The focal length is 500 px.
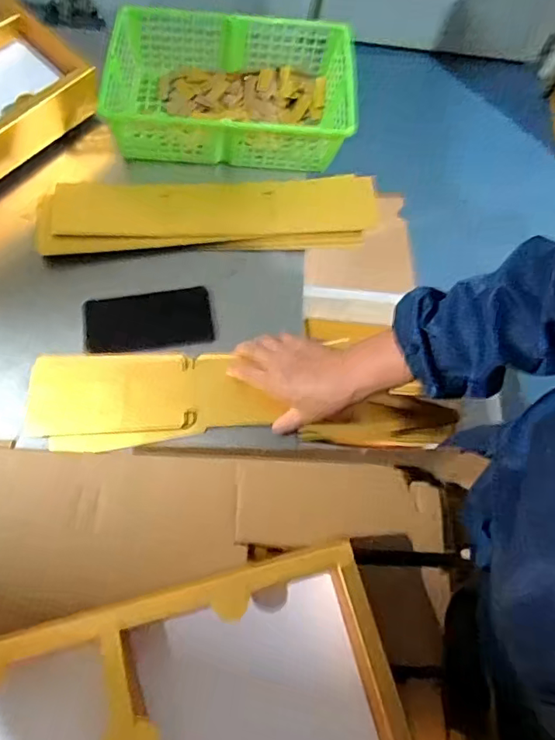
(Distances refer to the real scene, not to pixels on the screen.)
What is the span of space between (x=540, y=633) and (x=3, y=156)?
2.453 ft

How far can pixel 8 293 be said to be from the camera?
627 mm

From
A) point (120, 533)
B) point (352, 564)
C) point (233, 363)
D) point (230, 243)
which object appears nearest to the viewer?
point (352, 564)

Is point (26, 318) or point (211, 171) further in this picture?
point (211, 171)

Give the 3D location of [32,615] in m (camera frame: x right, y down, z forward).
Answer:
(-0.219, 0.212, 0.458)

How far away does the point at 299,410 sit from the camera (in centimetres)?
55.0

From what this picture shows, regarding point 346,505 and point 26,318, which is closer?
point 346,505

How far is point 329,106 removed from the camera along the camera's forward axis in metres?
0.714

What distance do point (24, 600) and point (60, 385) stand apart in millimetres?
227

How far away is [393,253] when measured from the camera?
151.0 centimetres

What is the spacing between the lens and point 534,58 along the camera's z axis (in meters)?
1.642

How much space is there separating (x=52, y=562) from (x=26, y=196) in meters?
0.499

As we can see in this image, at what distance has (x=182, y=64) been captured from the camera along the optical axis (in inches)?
28.05

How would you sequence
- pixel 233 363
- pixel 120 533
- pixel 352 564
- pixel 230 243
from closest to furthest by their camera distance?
pixel 352 564
pixel 120 533
pixel 233 363
pixel 230 243

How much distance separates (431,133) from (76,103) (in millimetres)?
1398

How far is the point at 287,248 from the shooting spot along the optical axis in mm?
663

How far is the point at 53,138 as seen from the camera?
67.2 cm

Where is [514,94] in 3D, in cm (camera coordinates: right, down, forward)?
(80.0, -95.1, 168.7)

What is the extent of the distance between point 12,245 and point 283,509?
489 mm

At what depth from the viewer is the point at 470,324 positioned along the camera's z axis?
1.466ft

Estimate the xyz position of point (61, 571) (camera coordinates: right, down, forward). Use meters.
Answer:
(-0.199, 0.178, 0.468)

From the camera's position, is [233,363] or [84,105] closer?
[233,363]

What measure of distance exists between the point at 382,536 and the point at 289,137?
48.5 centimetres
